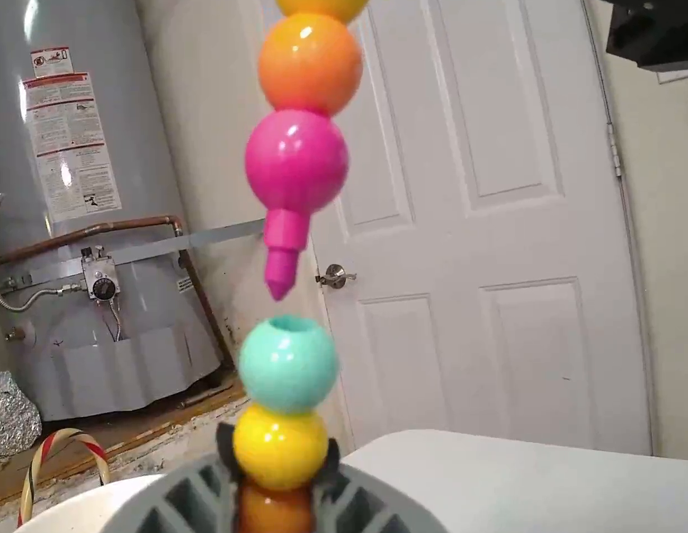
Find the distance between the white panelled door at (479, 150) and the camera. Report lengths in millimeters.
1251 mm
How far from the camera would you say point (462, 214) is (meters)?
1.301 m
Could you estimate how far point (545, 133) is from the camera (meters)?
1.162 m
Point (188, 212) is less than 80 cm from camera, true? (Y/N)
N
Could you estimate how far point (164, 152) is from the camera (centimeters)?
162.1 cm
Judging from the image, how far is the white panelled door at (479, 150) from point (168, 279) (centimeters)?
86.7 cm
